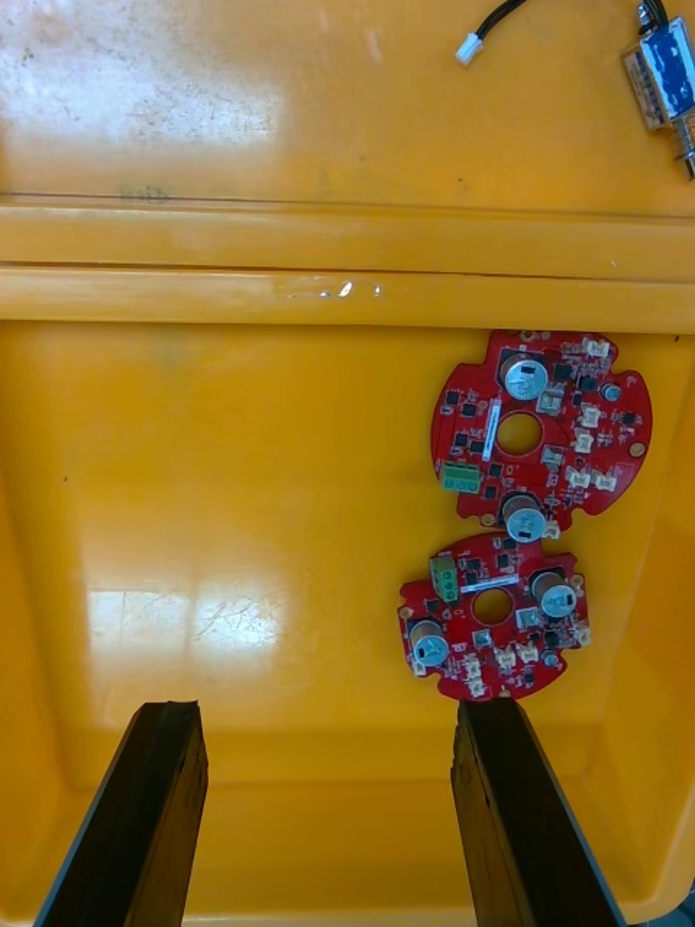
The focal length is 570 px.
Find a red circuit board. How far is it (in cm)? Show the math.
Location: (524, 652)
Edge pixels: (400, 628), (585, 606)
Size in pixels = sqrt((585 - 400)**2 + (628 - 606)**2) = 186 px
Actual size ~ 9.1 cm
Distance from the camera = focal length * actual size / size in pixels = 570 * 9.1 / 186 = 27.9 cm
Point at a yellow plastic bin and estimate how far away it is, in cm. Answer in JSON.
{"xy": [220, 445], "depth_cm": 25.0}
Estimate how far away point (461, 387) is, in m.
0.240
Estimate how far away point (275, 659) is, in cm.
29.4
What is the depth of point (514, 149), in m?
0.211
